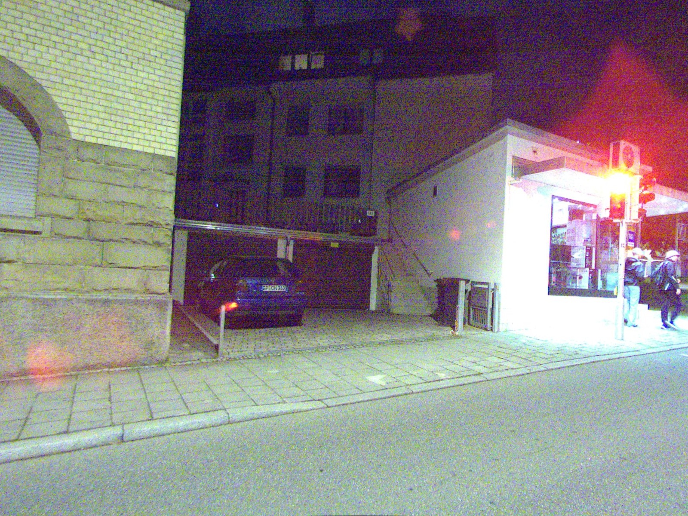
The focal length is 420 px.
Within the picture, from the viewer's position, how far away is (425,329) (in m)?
8.36

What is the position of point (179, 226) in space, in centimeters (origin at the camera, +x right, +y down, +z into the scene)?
(-456, -84, 1201)

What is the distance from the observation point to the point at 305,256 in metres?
13.1

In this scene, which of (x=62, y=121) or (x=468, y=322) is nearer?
(x=62, y=121)

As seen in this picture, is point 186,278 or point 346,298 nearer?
point 186,278

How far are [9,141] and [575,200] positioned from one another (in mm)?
10626

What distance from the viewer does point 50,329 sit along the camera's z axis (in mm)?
5073

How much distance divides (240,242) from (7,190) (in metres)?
7.52

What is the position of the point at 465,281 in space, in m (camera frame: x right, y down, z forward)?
(2.97, 0.55, 10.19)

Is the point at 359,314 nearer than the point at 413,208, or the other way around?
the point at 359,314

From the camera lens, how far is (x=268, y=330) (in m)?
7.99

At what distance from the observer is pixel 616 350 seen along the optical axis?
7093mm

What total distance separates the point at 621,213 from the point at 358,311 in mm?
6384

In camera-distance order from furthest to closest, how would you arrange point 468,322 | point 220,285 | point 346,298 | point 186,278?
point 346,298, point 186,278, point 468,322, point 220,285

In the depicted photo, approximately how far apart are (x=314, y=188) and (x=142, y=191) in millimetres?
13472

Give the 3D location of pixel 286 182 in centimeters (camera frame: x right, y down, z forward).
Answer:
(-297, -379, 2234)

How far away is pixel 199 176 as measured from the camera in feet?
65.3

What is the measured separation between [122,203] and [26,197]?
1.00 m

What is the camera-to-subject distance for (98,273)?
17.6 ft

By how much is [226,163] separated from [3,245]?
15417 mm

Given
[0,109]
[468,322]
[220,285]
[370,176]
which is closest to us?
[0,109]

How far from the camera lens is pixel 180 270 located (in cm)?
1205

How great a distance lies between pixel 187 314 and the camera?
29.6 ft
